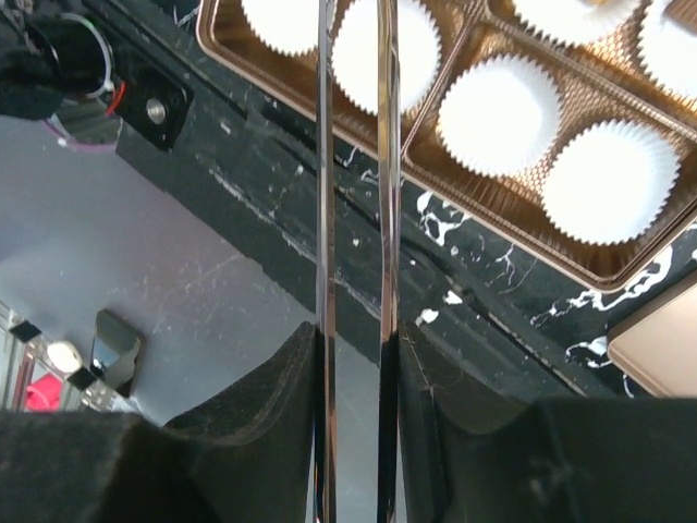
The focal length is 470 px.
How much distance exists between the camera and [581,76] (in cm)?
26.4

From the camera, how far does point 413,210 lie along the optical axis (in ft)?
1.233

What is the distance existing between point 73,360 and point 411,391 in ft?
2.403

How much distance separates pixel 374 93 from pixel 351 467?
426mm

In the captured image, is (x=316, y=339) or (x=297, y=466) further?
(x=316, y=339)

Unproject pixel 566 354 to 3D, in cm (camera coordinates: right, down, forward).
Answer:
(17.9, 7.6, 37.8)

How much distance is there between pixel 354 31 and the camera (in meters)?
0.301

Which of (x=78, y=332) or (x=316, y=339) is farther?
(x=78, y=332)

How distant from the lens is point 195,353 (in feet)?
1.893

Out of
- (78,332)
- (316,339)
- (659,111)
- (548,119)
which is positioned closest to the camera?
(316,339)

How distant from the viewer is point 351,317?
0.449m

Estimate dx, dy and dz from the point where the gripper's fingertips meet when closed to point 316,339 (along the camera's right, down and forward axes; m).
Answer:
(-0.012, 0.000, -0.023)

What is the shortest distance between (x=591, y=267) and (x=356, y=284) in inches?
7.97

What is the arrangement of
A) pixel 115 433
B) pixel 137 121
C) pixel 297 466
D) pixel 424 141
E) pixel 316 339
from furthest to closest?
pixel 137 121
pixel 424 141
pixel 316 339
pixel 297 466
pixel 115 433

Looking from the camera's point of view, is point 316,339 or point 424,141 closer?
point 316,339

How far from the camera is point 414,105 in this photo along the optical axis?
305mm

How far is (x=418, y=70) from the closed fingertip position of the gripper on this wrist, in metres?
0.207

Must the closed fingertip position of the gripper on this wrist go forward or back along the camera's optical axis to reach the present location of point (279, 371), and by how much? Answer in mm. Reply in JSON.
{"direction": "back", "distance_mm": 50}

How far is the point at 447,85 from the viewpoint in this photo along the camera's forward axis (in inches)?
11.39

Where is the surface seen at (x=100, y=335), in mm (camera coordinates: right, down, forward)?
(-328, 98, 633)

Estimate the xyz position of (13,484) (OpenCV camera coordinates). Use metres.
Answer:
(-0.022, 0.014, 0.031)

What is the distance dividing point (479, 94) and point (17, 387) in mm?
862

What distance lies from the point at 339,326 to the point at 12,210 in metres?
0.451

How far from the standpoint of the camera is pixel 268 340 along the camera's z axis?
51.2cm

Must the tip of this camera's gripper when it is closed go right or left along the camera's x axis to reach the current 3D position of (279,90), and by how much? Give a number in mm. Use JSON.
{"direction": "left", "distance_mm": 49}

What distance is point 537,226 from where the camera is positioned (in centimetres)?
30.7

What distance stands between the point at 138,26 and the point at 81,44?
4.8 centimetres
